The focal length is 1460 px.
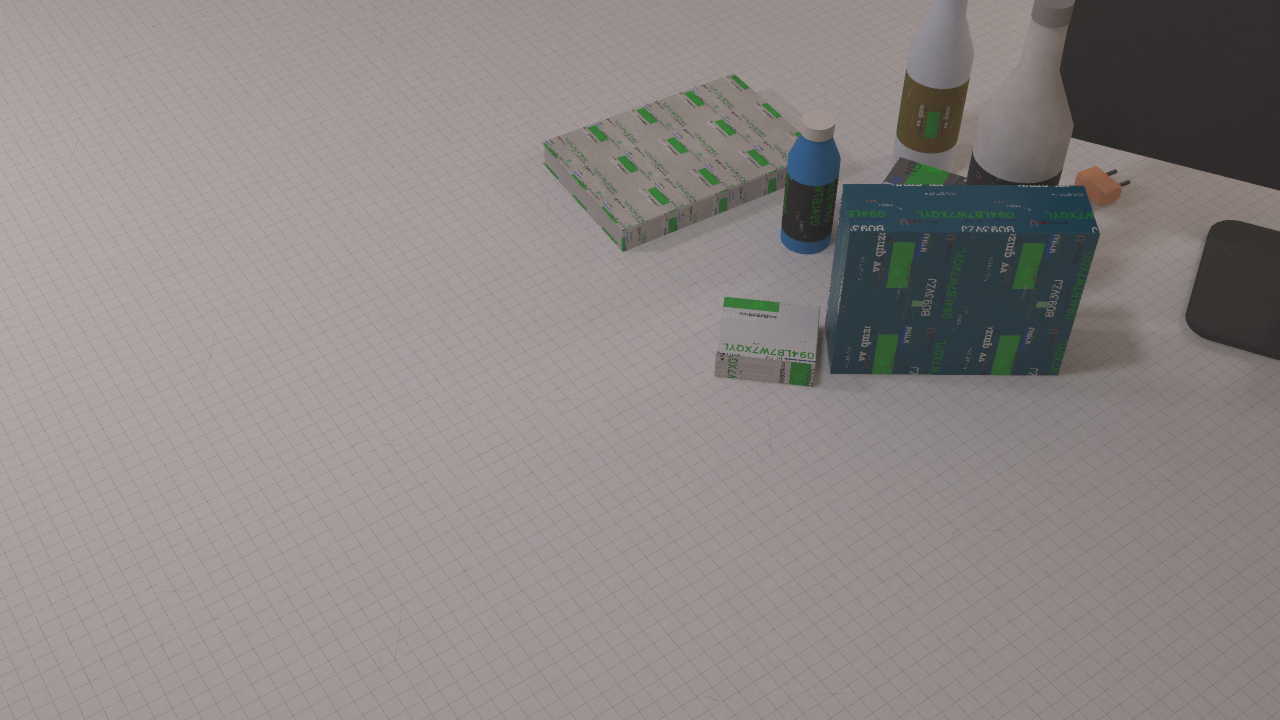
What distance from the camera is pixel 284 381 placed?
1.254 meters

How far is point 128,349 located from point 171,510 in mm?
195

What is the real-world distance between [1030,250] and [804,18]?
0.590 meters

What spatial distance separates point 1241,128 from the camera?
4.043ft

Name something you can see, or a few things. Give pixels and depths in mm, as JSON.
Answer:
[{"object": "book", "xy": [674, 160], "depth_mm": 1427}, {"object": "box", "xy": [767, 341], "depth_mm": 1248}]

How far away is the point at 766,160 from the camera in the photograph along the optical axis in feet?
4.684

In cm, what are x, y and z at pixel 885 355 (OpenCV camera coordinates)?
(20.9, -0.4, 124.4)

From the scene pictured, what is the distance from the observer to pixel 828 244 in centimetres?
137.7

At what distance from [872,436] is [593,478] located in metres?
0.235

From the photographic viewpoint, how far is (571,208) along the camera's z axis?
4.648 feet

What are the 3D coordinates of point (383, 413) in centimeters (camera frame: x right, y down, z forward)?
(-21.5, 4.5, 122.8)

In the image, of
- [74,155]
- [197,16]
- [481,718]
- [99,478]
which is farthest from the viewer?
[197,16]

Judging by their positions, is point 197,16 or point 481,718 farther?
point 197,16

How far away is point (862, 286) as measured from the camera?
3.896ft

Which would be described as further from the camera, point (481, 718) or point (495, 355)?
point (495, 355)

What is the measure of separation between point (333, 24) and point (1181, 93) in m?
0.911

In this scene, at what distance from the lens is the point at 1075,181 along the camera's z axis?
1.437 meters

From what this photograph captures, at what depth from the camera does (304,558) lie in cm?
112.3
